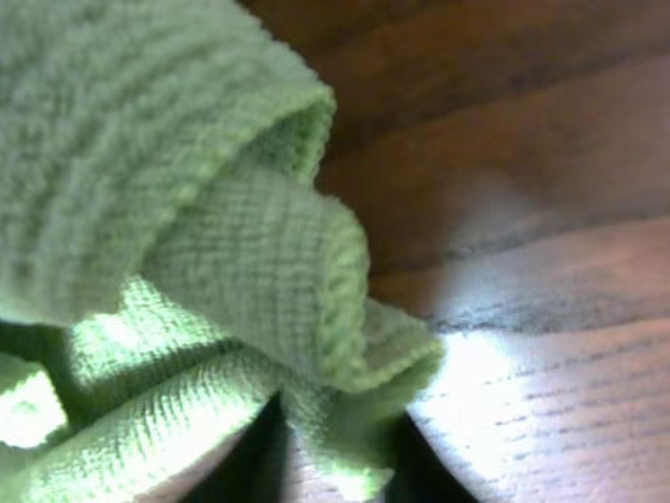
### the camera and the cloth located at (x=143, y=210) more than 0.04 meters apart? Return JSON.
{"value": true}

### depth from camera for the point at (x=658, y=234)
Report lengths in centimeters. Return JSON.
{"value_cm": 7.2}

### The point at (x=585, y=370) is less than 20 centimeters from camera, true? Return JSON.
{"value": true}

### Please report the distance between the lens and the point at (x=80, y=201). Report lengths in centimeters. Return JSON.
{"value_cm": 5.4}

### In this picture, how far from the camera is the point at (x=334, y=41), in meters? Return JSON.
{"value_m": 0.064}

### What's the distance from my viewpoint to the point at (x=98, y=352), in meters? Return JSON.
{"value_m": 0.091}

